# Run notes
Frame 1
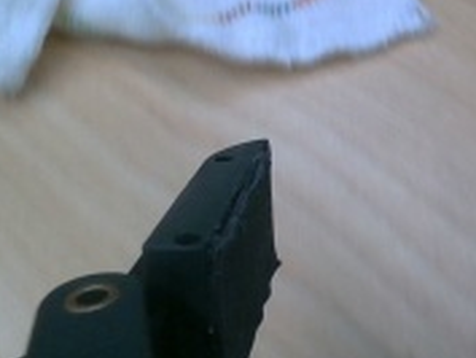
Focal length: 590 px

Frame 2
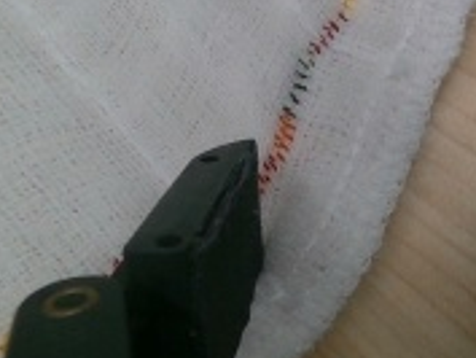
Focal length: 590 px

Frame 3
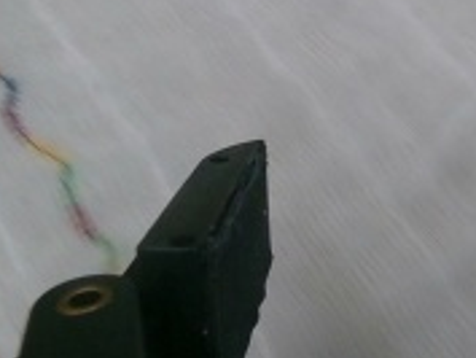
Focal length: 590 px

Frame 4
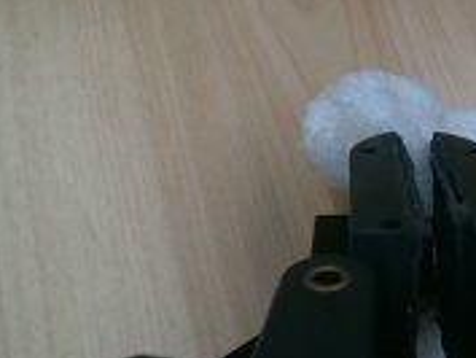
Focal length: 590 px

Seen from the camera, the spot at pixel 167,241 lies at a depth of 5.0in.
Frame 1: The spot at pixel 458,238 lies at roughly 6.1in from the camera.
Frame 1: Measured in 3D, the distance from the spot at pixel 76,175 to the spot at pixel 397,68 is 4.1in.
